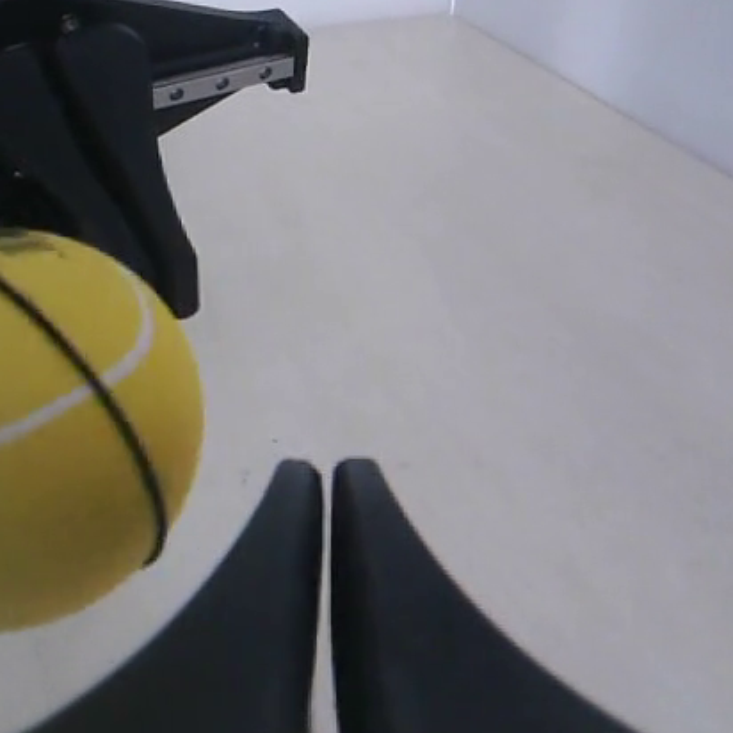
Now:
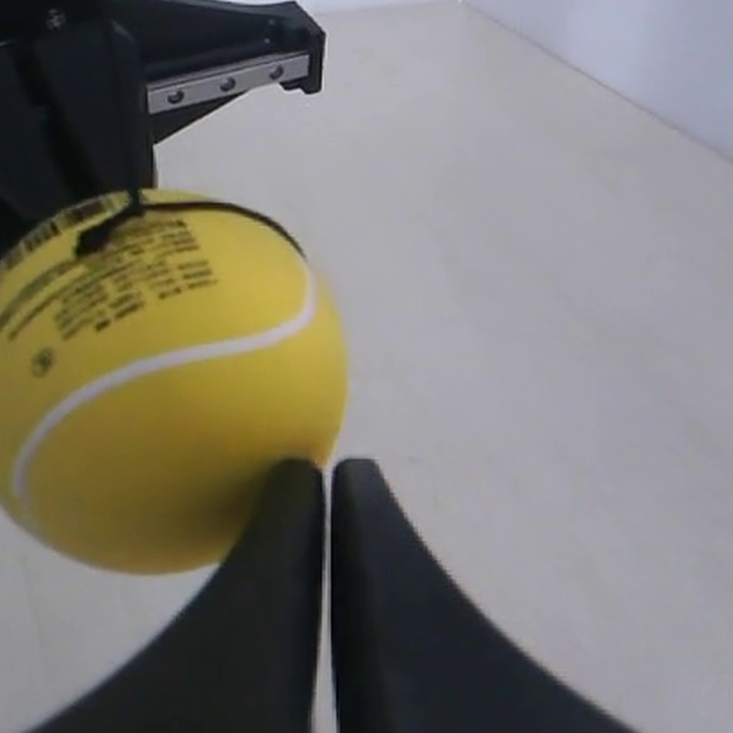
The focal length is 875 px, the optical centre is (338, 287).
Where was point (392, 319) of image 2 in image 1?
[382, 325]
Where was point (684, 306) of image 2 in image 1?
[671, 311]
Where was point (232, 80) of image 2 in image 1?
[226, 80]
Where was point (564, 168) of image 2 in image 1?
[553, 176]
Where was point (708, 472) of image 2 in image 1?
[696, 473]
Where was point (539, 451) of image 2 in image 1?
[529, 453]
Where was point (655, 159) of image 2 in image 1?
[643, 167]
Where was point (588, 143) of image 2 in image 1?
[576, 151]
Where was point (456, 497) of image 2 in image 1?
[446, 499]
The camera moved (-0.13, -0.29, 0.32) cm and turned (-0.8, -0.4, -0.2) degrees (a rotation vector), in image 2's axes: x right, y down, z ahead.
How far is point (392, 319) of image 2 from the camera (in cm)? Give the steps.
Same point in image 1: (382, 325)
Lens distortion: small
With the camera's turn undone = (382, 325) rotated by (0.8, 0.4, 0.2) degrees = (388, 313)
Disparity in y = 313 - 319 = -6 px, too small to triangulate
Depth ≈ 43.4 cm
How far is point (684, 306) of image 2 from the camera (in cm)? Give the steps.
Same point in image 1: (671, 311)
Lens distortion: small
With the camera's turn undone = (671, 311) rotated by (0.8, 0.4, 0.2) degrees = (678, 300)
Disparity in x = 678 - 684 = -6 px, too small to triangulate
Depth ≈ 44.8 cm
